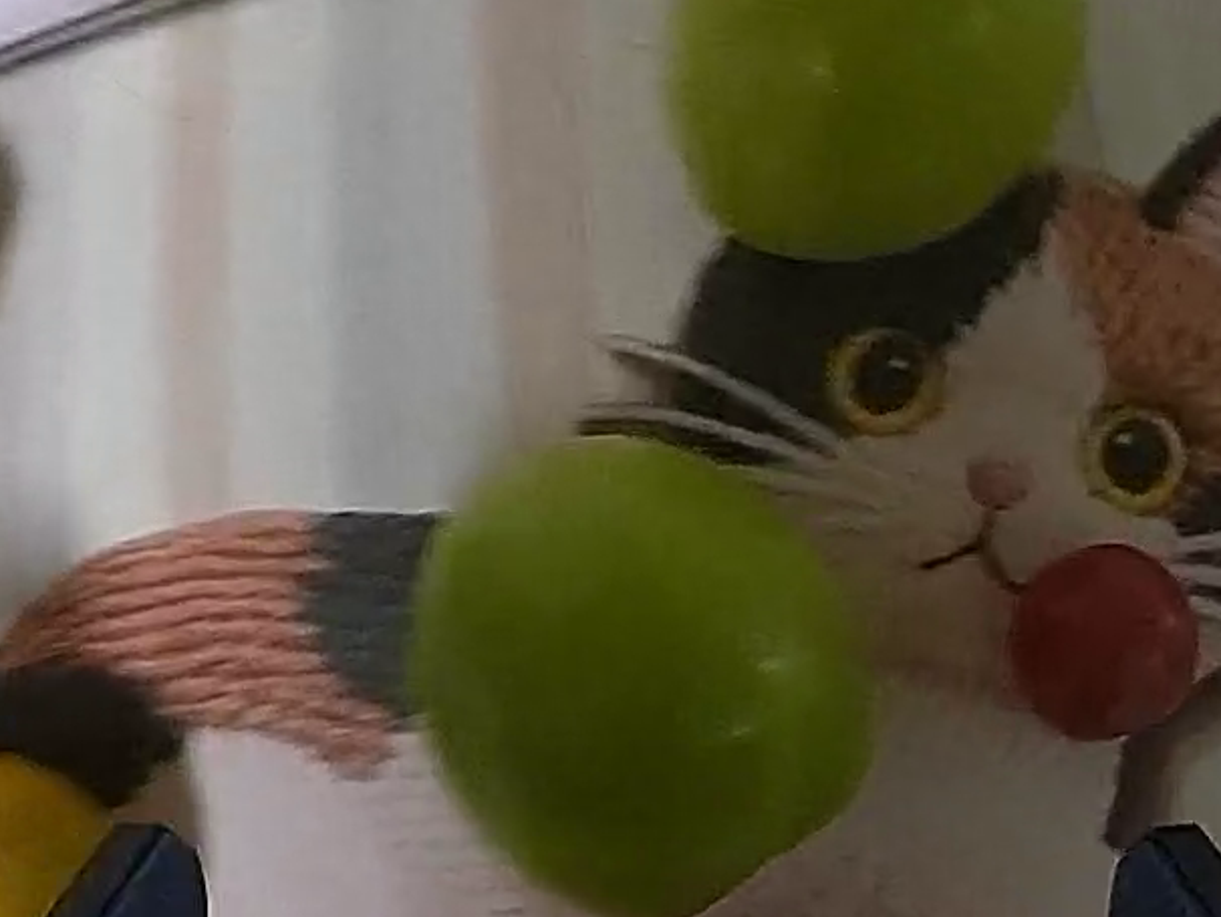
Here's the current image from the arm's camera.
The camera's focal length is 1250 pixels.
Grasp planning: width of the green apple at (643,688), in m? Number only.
0.05
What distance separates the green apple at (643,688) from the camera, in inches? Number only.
5
